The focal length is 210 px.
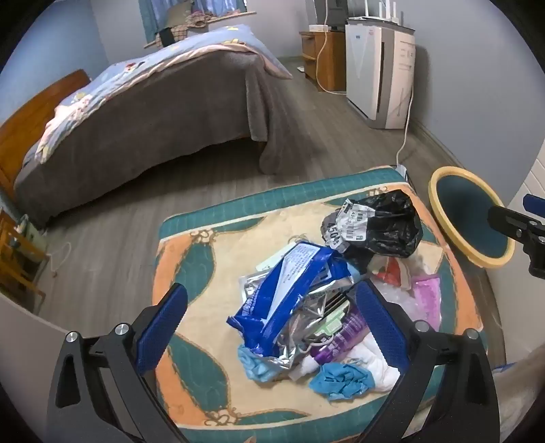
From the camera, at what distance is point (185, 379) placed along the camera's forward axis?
0.705 feet

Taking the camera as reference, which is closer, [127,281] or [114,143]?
[127,281]

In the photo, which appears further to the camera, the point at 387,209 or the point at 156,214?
the point at 156,214

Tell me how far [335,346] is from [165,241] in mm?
330

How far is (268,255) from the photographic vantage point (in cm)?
32.4

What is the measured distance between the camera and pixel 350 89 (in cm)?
101.6

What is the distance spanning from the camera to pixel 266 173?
78.8 cm

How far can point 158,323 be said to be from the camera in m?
0.072

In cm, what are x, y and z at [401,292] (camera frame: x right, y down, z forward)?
(15.9, 8.4, 21.6)

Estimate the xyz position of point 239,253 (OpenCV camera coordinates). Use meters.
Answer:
(-0.053, 0.046, 0.331)

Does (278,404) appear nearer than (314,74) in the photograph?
Yes

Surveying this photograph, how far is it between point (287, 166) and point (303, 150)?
133 mm

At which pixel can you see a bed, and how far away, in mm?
(153, 102), 559 mm

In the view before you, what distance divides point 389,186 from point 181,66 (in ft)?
2.301

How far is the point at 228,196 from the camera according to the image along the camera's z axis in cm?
74.5

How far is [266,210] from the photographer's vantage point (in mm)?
365

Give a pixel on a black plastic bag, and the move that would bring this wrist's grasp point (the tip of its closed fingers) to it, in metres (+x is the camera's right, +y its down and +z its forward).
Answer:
[385, 225], offset (0.144, -0.034, 0.110)

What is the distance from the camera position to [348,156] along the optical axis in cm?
80.4

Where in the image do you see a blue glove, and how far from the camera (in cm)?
(344, 378), 17.6 cm

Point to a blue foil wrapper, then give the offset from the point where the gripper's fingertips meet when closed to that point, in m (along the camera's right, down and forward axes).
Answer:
[290, 283], offset (0.018, 0.027, 0.084)

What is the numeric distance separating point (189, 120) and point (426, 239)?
2.482 ft
